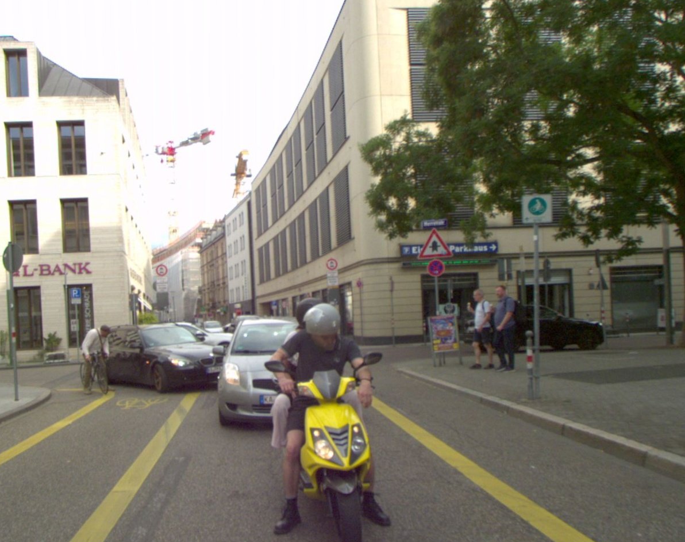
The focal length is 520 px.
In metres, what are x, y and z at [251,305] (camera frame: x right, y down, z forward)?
(-12.01, 4.47, 65.67)

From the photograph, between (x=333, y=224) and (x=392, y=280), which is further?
(x=333, y=224)

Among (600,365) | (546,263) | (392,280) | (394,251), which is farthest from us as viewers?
(546,263)

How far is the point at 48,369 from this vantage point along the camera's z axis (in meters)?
18.5

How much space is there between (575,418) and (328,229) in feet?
91.0

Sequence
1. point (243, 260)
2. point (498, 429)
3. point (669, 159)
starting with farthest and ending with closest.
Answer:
1. point (243, 260)
2. point (669, 159)
3. point (498, 429)

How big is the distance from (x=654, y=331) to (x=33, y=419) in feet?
99.9

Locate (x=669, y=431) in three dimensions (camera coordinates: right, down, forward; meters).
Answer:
(3.68, 1.89, 6.73)

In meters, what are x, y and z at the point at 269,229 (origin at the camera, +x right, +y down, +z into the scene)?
(-8.31, -4.28, 55.92)

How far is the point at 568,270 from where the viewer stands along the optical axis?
1152 inches

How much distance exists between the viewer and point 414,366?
15.5 metres

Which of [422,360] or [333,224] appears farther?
[333,224]

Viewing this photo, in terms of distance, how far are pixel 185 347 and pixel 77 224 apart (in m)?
15.5

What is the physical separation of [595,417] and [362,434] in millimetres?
5328

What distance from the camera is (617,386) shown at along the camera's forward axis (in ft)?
32.4

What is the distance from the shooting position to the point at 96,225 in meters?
23.3

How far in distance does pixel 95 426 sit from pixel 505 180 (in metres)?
13.1

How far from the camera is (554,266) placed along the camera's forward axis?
2907cm

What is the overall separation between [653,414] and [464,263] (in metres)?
20.1

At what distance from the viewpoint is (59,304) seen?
22.5 meters

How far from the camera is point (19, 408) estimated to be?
922 cm

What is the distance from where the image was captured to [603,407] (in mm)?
8311

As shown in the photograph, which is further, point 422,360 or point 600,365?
point 422,360
